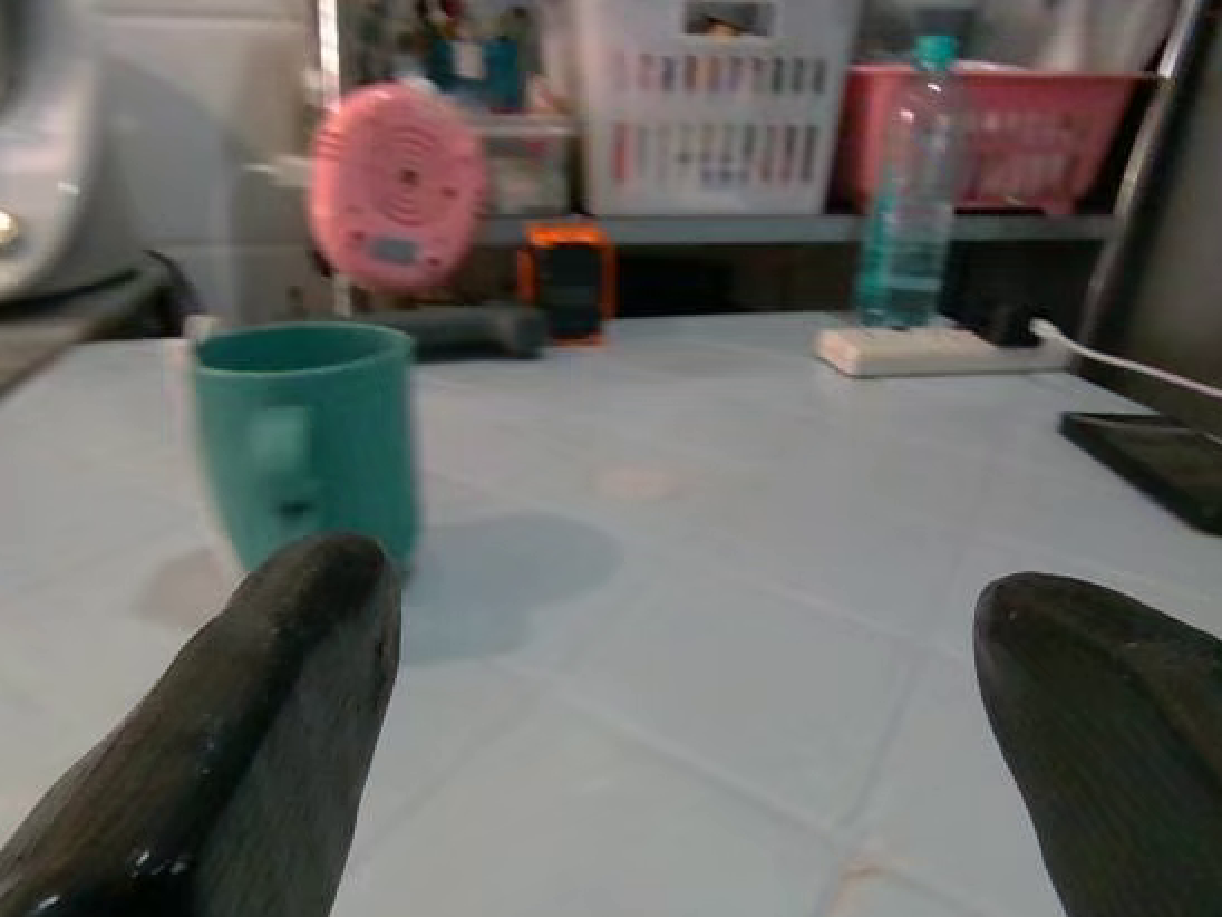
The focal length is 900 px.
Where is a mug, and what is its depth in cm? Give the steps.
Location: (308, 447)
Endpoints: (197, 447), (415, 447)
Apparent span = 415 - 197 = 218 px
Actual span ≈ 7.6 cm
Depth = focal length × actual span / apparent span = 900 × 7.6 / 218 = 31.4 cm
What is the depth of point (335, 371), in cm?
29.6
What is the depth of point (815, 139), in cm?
77.5
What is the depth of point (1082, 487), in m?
0.48
